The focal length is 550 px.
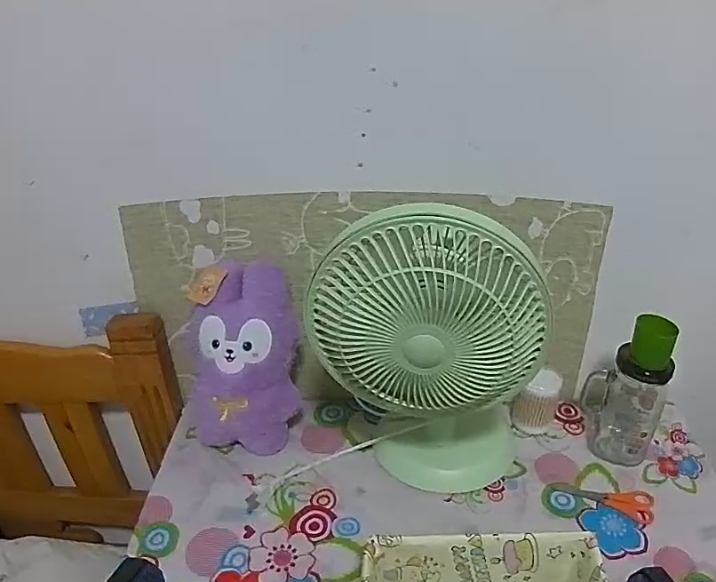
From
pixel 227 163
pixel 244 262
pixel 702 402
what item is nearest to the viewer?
pixel 227 163

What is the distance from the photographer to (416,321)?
0.435 m

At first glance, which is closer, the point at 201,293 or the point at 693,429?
the point at 201,293

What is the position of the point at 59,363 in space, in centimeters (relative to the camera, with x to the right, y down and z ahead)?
(-41.6, 8.2, 67.6)

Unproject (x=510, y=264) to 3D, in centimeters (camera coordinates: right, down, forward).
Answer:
(11.9, -2.3, 41.9)

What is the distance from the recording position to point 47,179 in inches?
23.85

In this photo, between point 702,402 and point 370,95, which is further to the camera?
point 702,402

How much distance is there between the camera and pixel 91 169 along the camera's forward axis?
60.3cm

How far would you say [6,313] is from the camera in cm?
68.6

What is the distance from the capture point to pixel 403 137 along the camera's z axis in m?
0.590

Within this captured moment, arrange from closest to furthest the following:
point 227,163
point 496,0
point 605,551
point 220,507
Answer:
point 605,551 → point 496,0 → point 220,507 → point 227,163

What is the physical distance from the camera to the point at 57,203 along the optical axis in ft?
2.034

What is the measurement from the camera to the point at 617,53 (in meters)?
0.530

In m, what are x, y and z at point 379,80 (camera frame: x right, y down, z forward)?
(0.020, -0.231, 0.563)

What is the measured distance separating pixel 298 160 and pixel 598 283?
399 millimetres

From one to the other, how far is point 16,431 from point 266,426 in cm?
47.6

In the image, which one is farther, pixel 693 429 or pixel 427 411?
pixel 693 429

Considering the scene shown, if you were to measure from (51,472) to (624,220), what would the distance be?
96.8cm

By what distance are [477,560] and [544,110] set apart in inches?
18.58

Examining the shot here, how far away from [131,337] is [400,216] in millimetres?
410

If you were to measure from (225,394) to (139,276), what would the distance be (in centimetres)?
19.8

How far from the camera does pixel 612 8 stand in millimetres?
506

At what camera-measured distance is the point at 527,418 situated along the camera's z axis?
2.149 feet
